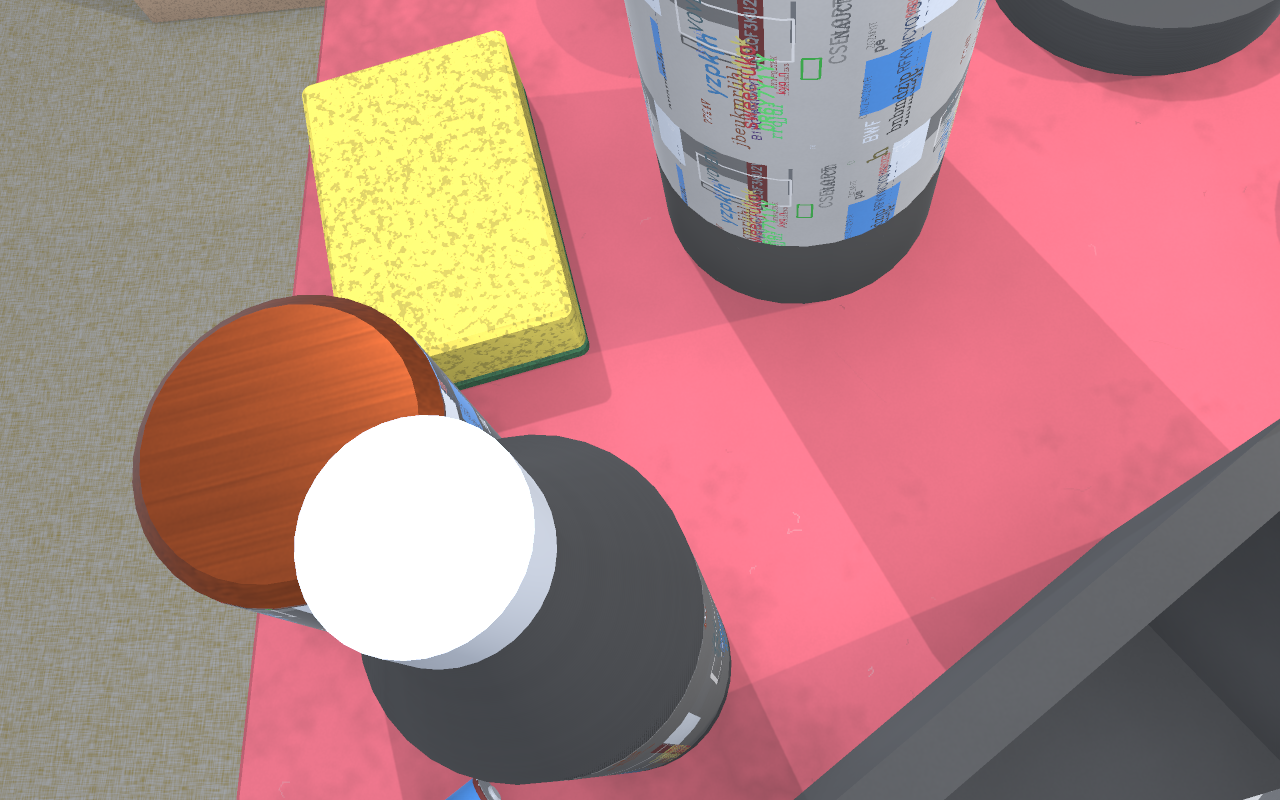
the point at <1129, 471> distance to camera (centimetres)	30.1
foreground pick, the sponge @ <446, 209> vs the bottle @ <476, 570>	bottle
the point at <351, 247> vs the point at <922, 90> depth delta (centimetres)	8.2
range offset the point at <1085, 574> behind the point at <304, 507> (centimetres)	8.4
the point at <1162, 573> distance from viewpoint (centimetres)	17.7
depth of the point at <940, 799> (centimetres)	17.0
